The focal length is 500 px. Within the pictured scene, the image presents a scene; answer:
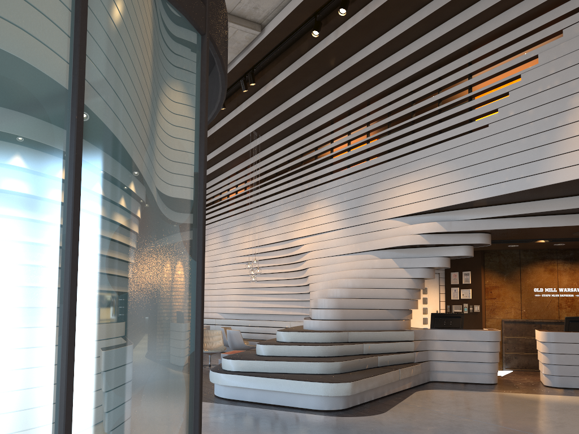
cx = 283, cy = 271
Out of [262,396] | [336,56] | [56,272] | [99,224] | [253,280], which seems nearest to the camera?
[56,272]

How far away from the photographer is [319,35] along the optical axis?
8.56m

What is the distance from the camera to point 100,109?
4.93 feet

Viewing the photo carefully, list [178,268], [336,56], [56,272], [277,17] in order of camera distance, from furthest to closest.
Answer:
[336,56], [277,17], [178,268], [56,272]

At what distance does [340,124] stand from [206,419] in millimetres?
6990

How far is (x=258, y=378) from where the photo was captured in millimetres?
6581

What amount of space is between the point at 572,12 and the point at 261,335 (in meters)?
9.83

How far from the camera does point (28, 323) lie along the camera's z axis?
4.30ft

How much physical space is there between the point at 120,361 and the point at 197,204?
71cm

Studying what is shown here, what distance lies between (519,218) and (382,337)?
9.16ft

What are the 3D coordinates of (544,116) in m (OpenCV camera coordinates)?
(3.40, -2.02, 6.50)

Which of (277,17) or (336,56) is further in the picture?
(336,56)

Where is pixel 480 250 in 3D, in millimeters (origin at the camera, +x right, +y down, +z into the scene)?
(4213, -434, 10650)

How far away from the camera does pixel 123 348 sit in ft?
5.09

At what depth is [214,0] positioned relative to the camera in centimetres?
219

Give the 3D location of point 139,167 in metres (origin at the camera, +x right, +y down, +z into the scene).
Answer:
(-0.47, -0.34, 1.63)

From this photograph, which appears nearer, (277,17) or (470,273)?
(277,17)

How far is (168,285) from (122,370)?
0.34 meters

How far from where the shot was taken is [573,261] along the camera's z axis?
10217mm

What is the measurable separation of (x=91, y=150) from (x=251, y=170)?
12655 mm

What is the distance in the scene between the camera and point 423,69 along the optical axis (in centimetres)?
824

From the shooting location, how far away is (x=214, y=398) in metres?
7.00

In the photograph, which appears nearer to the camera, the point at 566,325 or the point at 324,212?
the point at 566,325
